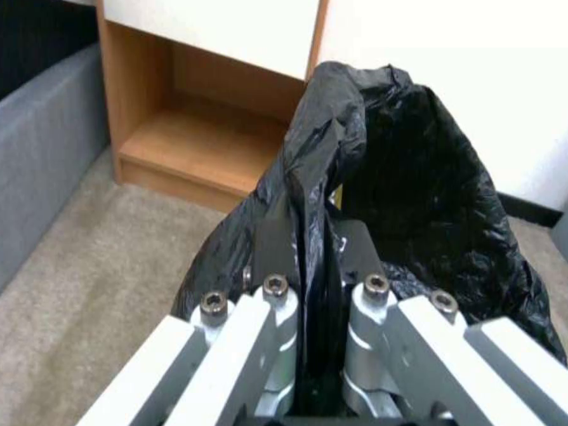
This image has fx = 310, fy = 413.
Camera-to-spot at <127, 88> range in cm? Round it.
~64 cm.
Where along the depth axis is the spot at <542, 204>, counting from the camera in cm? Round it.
~93 cm.
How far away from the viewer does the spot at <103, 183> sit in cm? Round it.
~68 cm.
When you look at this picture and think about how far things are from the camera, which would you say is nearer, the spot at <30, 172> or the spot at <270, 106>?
The spot at <30, 172>.
